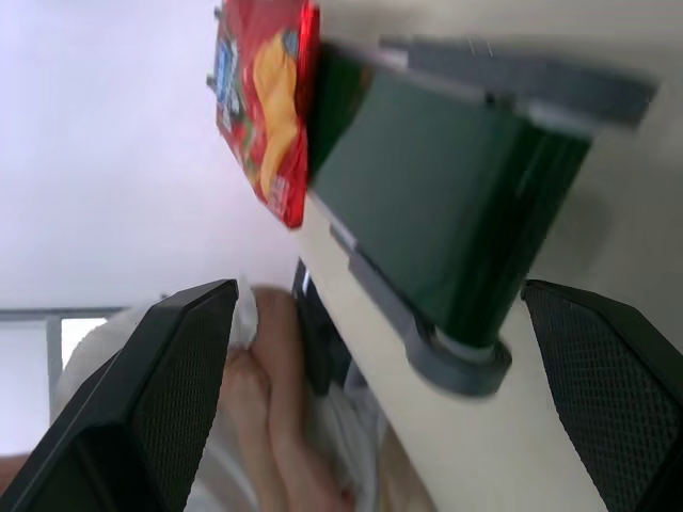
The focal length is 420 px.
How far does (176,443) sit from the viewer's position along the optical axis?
0.222ft

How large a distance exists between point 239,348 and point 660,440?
0.678 meters

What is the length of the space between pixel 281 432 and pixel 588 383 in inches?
24.96

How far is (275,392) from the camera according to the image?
0.665 meters

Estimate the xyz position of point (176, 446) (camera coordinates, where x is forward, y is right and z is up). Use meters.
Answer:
(0.068, -0.027, -0.031)

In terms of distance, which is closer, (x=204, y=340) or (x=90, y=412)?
(x=90, y=412)

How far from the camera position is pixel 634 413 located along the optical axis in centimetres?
6.4

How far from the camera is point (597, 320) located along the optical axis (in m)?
0.074

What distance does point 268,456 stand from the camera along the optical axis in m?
0.653

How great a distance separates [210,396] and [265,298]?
619 millimetres

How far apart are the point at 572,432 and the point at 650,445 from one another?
21 mm

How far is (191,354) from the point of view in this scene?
0.246 feet

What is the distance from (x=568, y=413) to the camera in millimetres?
83

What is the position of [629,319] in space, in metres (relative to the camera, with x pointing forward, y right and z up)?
(0.072, 0.050, -0.011)

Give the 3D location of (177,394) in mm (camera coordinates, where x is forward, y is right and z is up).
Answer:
(69, -27, -22)

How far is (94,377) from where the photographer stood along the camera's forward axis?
0.208 ft

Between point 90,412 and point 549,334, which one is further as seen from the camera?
point 549,334

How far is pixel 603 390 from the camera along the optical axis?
7.2 cm

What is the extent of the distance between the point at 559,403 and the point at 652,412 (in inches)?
1.06

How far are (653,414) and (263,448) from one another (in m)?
0.679
